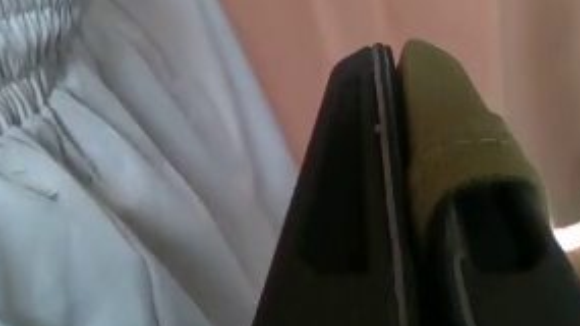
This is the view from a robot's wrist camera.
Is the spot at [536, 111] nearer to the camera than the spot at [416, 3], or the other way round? spot at [416, 3]
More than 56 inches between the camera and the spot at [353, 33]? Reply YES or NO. NO.
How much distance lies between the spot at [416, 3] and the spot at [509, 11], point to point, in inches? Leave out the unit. 5.3
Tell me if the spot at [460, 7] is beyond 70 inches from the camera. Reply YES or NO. NO.
